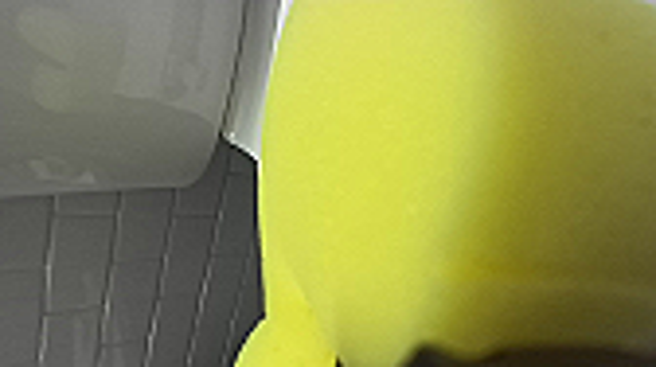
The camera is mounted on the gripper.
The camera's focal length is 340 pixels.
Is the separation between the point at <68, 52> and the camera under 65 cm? yes
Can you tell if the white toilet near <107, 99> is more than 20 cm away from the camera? yes
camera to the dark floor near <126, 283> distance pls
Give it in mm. approximately 567 mm
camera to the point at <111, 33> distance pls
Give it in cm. approximately 28.7 cm
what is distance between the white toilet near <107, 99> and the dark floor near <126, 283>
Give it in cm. approximately 37.9 cm
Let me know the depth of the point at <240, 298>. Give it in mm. approximately 713 mm
